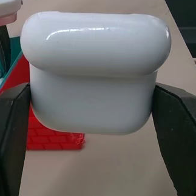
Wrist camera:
**Is the white case @ [94, 79]'s width under 100 mm?**
yes

**Depth of the white case @ [94, 79] from the viewer (millimeters)?**
about 89 mm

